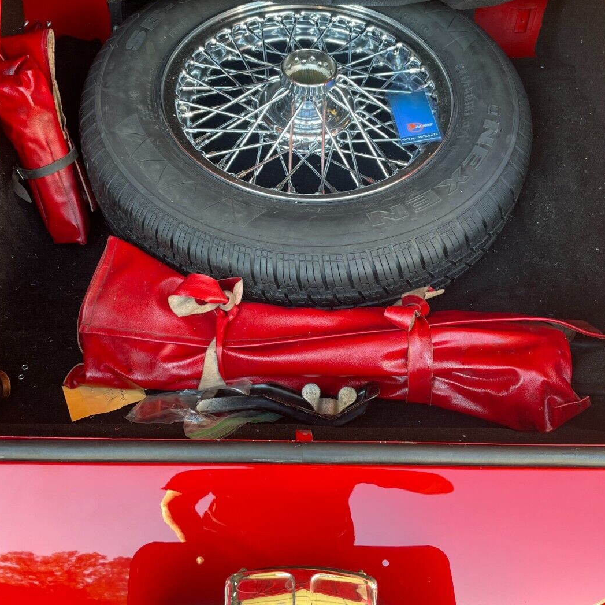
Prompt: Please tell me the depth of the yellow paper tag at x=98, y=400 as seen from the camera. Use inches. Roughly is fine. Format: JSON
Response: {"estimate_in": 48}

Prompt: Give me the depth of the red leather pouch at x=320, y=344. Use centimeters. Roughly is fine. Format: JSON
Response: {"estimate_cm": 114}

